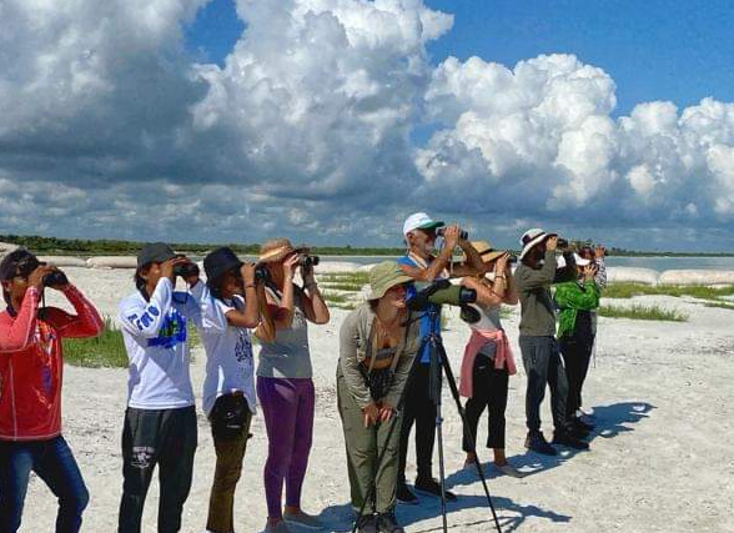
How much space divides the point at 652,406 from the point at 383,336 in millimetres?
6393

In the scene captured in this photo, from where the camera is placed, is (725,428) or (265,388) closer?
(265,388)

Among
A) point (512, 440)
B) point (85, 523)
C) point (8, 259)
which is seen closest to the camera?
point (8, 259)

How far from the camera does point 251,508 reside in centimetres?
640

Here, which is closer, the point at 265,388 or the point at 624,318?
the point at 265,388

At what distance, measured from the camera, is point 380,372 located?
5753 millimetres

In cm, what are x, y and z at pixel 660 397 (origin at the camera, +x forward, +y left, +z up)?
(1142, -398, -179)

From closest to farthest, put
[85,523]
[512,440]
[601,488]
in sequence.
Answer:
[85,523] → [601,488] → [512,440]

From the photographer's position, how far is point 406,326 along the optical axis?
226 inches

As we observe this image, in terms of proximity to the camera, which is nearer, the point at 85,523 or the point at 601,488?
the point at 85,523

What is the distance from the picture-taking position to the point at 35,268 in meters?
4.16

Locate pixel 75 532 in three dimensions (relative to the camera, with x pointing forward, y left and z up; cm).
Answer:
(455, 169, -154)

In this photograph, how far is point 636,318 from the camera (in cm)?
2157

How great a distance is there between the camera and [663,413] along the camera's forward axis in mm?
10409

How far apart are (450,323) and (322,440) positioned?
37.8 ft

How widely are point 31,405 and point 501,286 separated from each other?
13.2 ft

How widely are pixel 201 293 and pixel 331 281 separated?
35.2 metres

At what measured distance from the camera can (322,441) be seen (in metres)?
8.71

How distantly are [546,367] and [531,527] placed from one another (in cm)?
217

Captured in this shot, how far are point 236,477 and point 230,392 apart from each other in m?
0.66

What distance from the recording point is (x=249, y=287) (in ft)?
16.0

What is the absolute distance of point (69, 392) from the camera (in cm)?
1048

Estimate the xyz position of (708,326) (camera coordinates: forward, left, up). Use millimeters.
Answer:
(20792, -8388, -1486)
